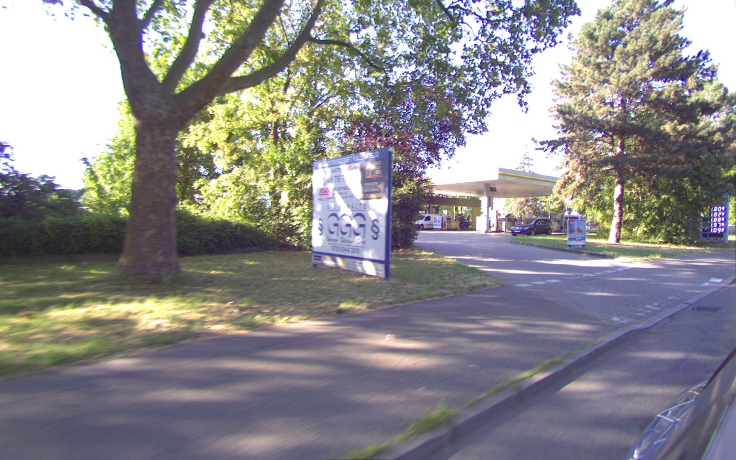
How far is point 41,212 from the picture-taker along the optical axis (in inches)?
474

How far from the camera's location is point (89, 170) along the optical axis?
46.5 ft

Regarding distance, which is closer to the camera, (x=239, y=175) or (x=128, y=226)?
(x=128, y=226)

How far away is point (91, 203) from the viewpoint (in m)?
14.9

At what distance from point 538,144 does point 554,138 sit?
3.22 feet

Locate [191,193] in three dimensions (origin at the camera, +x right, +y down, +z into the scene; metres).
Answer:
(-11.44, -2.11, 25.43)

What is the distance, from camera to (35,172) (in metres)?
13.6

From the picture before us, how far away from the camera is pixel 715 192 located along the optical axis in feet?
84.4

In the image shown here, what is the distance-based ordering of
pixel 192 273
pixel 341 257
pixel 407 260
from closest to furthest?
1. pixel 192 273
2. pixel 341 257
3. pixel 407 260

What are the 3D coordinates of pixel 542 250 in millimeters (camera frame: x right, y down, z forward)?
(8643, 1145, 18349)

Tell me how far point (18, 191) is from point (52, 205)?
1193 millimetres

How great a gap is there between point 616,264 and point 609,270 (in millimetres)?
1812

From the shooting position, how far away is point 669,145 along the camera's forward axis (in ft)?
65.9

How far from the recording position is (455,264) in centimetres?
1131

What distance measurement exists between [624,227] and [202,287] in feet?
105

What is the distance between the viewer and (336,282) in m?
8.43

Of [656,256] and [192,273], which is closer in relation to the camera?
[192,273]

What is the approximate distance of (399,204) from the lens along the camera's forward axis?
17.0 metres

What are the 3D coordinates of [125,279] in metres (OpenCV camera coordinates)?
(-4.51, 0.98, 7.22)

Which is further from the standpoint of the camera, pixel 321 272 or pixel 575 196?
pixel 575 196

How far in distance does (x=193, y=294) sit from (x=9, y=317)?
2.37m

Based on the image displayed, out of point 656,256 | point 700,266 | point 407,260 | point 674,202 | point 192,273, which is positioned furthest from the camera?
point 674,202

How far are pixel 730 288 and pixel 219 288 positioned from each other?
1219 centimetres
